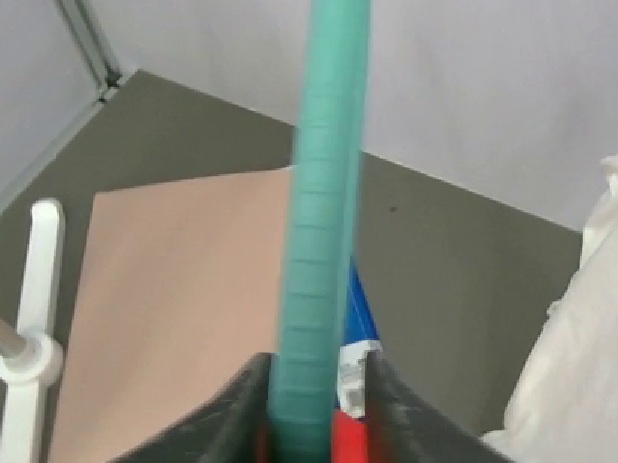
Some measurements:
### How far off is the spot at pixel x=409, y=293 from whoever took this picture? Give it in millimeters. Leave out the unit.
598

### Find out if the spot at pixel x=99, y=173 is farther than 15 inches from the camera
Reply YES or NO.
YES

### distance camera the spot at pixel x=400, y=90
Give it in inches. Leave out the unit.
24.1

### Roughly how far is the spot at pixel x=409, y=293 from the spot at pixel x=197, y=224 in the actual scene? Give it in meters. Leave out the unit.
0.235

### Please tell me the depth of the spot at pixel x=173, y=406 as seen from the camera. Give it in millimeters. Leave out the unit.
526

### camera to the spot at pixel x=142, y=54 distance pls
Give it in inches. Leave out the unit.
30.8

